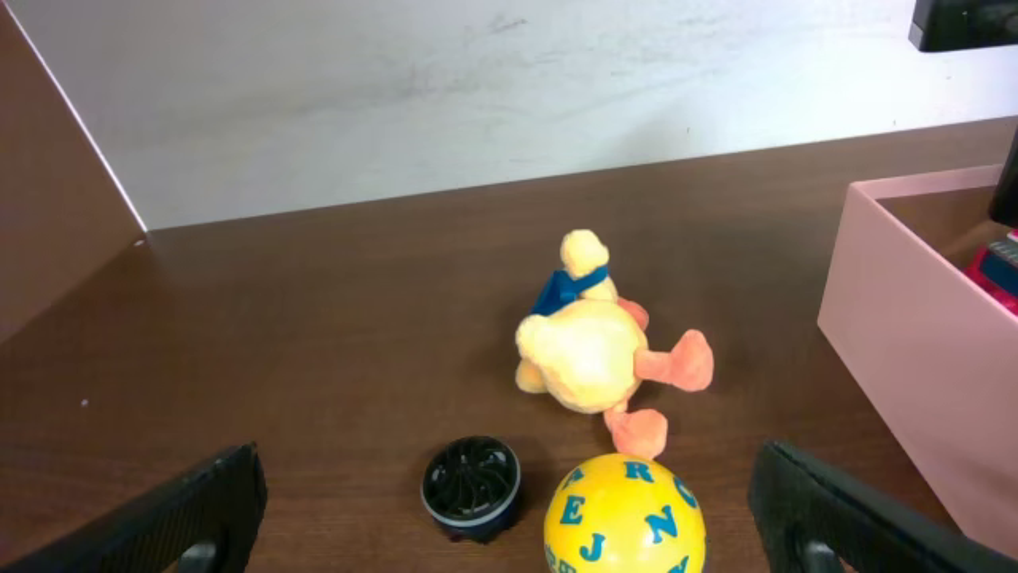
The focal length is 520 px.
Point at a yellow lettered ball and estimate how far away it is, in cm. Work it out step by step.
Position in the image: (624, 519)
Endpoints: (547, 513), (700, 513)
Apparent span = 700 - 547 = 153 px
Real span ≈ 6.4 cm
Depth = focal length × real span / apparent span = 520 × 6.4 / 153 = 21.8 cm
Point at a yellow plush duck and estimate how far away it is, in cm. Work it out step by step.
Position in the image: (589, 360)
Endpoints: (541, 301), (679, 387)
Apparent span = √((679 - 541)² + (387 - 301)²) = 163 px
Real span ≈ 9.7 cm
Depth = focal length × real span / apparent span = 520 × 9.7 / 163 = 30.9 cm
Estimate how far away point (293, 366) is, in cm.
40.0
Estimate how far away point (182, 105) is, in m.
0.594
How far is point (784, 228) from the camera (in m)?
0.448
